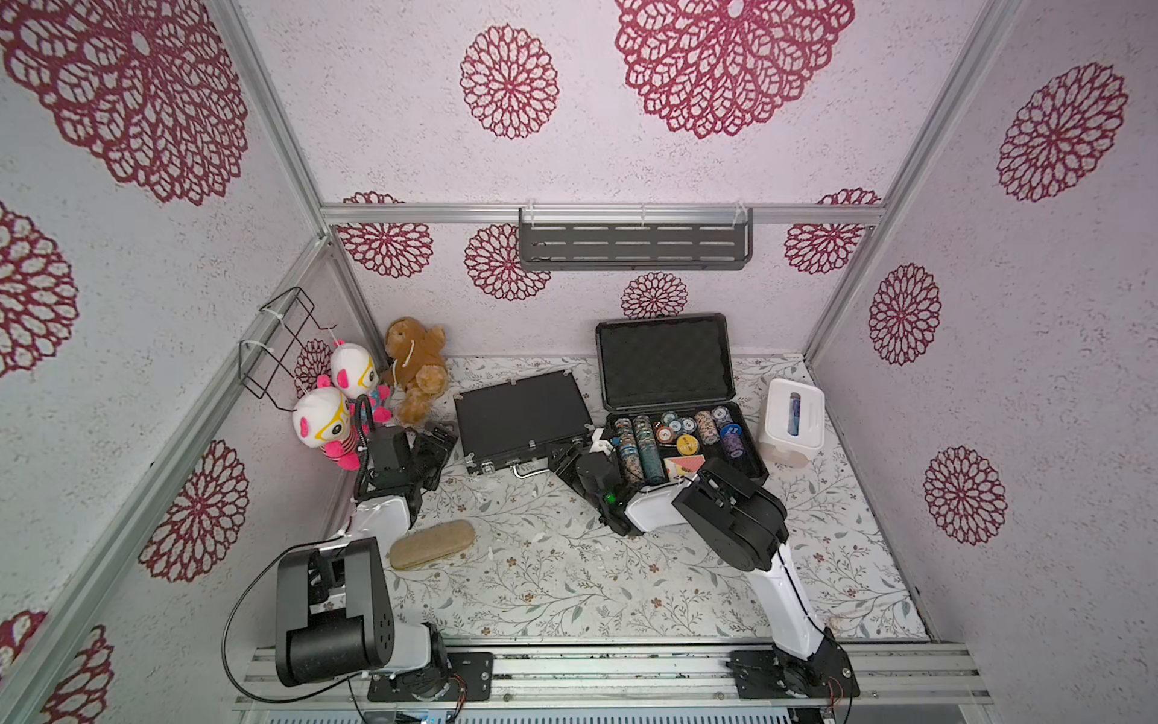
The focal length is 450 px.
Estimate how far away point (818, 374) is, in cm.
127.0
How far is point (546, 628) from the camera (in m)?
0.810
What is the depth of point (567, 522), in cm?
93.8
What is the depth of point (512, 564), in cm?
88.1
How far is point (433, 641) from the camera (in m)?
0.681
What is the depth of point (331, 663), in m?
0.427
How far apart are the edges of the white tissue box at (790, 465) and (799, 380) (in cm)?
21.2
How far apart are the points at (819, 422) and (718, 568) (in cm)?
40.3
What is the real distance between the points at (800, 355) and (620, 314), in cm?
53.2
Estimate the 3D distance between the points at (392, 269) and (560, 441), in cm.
57.0
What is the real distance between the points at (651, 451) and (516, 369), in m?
0.445
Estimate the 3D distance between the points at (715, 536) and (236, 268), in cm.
85.1
